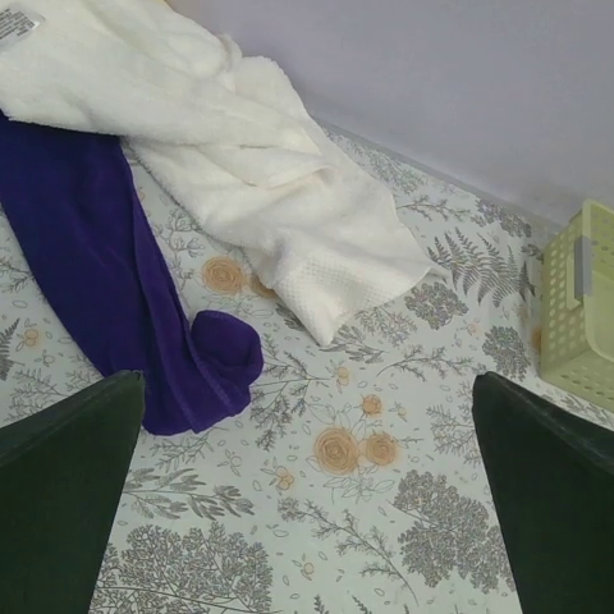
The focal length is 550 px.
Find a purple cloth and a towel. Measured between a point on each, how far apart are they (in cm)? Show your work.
Purple cloth: at (56, 169), depth ≈ 46.5 cm
Towel: at (120, 70), depth ≈ 47.2 cm
Offset across the image ≈ 10.1 cm
Depth offset = 47.2 - 46.5 = 0.7 cm
Distance = sqrt(offset across the image^2 + depth offset^2) = sqrt(10.1^2 + 0.7^2) = 10.1 cm
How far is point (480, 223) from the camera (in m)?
0.66
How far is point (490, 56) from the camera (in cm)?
55.5
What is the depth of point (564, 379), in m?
0.56
